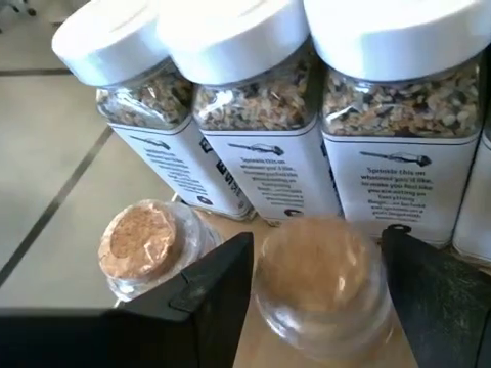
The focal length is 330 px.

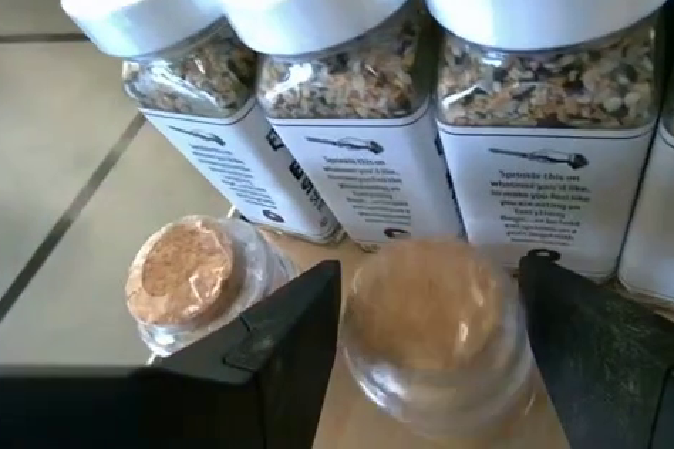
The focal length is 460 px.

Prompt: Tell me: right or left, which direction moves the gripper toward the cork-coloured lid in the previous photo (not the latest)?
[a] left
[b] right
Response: a

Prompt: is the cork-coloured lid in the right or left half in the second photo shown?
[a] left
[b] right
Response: a

